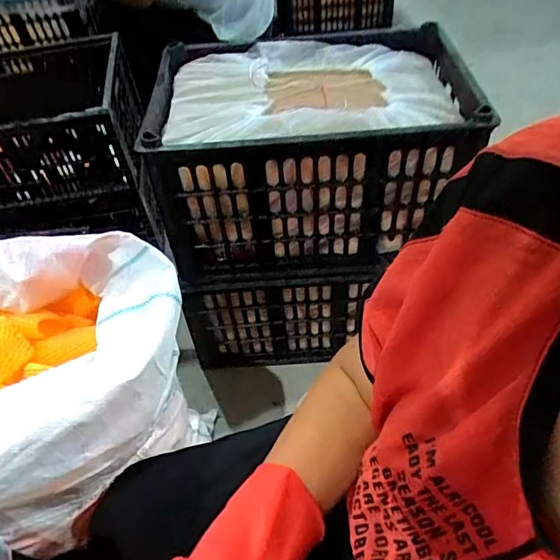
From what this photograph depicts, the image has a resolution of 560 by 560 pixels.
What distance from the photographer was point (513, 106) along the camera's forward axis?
171.1cm

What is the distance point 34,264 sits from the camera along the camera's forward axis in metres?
0.646

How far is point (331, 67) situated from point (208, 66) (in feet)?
0.712

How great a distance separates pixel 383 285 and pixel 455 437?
0.332 feet

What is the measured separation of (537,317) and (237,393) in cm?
90.6

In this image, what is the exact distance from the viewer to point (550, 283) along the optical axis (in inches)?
8.52

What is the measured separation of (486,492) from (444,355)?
7.7 centimetres

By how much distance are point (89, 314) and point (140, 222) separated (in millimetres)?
570

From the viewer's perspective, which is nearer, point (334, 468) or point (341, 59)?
point (334, 468)

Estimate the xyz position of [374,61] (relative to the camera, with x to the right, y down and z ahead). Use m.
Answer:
(0.165, -0.380, 0.830)

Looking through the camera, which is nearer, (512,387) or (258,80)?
(512,387)

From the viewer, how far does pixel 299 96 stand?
0.768 meters

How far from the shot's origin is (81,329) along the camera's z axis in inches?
27.26

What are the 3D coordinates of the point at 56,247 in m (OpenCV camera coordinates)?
(-0.299, -0.043, 0.638)

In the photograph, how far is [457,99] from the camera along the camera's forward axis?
78.1cm

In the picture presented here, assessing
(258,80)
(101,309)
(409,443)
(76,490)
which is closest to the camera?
(409,443)

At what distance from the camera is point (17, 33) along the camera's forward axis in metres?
1.308

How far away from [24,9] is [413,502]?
55.99 inches

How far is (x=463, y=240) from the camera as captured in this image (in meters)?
0.246

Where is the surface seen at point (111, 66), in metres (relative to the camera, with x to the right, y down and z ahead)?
(-0.411, -0.519, 1.159)

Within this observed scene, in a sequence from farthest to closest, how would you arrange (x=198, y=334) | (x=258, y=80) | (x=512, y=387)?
(x=198, y=334), (x=258, y=80), (x=512, y=387)

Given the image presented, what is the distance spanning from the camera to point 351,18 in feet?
6.737

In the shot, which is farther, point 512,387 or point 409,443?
point 409,443
